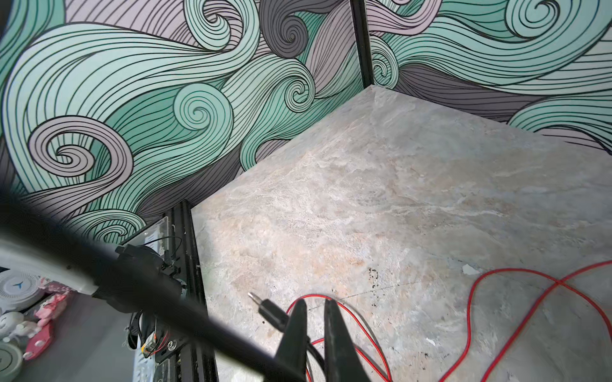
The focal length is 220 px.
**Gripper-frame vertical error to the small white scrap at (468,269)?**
Down: 6.3in

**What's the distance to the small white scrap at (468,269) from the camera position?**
12.6in

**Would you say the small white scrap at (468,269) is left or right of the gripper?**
Right

